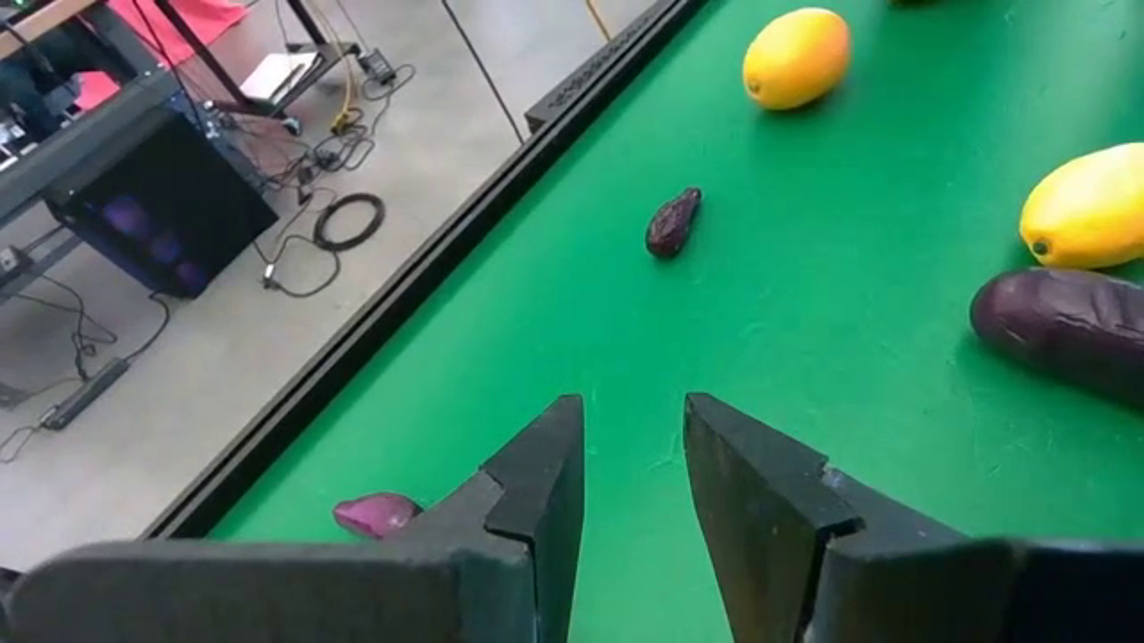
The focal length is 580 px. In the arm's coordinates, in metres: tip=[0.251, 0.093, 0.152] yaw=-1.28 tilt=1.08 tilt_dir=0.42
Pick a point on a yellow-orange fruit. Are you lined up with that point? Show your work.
Yellow-orange fruit: at (796, 61)
Where the gripper would land if lowered vertically: (706, 633)
Gap right in the image ≈ 0.110 m
Gap up in the image ≈ 0.314 m
Image right, in the arm's axes = (cos(yaw), sin(yaw)) = (cos(-1.28), sin(-1.28)) = (0.287, -0.958)
Image up, in the arm's axes = (-sin(yaw), cos(yaw)) = (0.958, 0.287)
Move = gap right × image right + gap up × image up = 0.110 × (0.287, -0.958) + 0.314 × (0.958, 0.287) = (0.332, -0.015) m
Target = tip + move = (0.251, 0.093) + (0.332, -0.015) = (0.583, 0.078) m
Length of the move = √(0.332² + (-0.015)²) = 0.332 m
Lined up (within 0.02 m)? 0.332 ≥ 0.02, so no
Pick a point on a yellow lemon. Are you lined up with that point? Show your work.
Yellow lemon: at (1082, 215)
Where the gripper would land if lowered vertically: (706, 633)
Gap right in the image ≈ 0.187 m
Gap up in the image ≈ 0.140 m
Image right, in the arm's axes = (cos(yaw), sin(yaw)) = (cos(-1.28), sin(-1.28)) = (0.287, -0.958)
Image up, in the arm's axes = (-sin(yaw), cos(yaw)) = (0.958, 0.287)
Move = gap right × image right + gap up × image up = 0.187 × (0.287, -0.958) + 0.140 × (0.958, 0.287) = (0.188, -0.139) m
Target = tip + move = (0.251, 0.093) + (0.188, -0.139) = (0.439, -0.046) m
Length of the move = √(0.188² + (-0.139)²) = 0.234 m
Lined up (within 0.02 m)? 0.234 ≥ 0.02, so no
